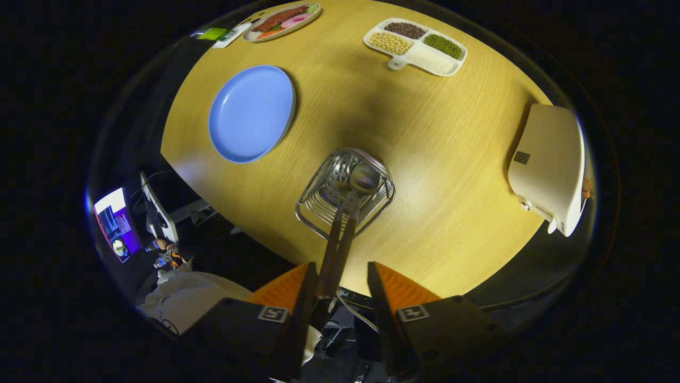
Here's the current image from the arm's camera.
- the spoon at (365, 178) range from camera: 22.7 centimeters.
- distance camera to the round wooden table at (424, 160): 22.7 centimeters.
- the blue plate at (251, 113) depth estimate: 24.0 centimeters.
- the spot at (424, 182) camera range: 23.9 centimeters.
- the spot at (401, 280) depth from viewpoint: 10.4 centimeters.
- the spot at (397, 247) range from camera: 28.7 centimeters.
